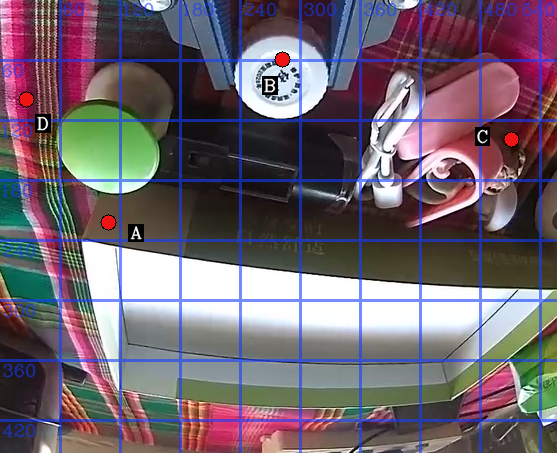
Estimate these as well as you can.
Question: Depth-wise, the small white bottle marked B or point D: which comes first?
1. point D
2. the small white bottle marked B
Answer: 2

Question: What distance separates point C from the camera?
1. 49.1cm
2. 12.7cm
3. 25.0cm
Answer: 2

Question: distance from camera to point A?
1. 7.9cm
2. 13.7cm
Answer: 2

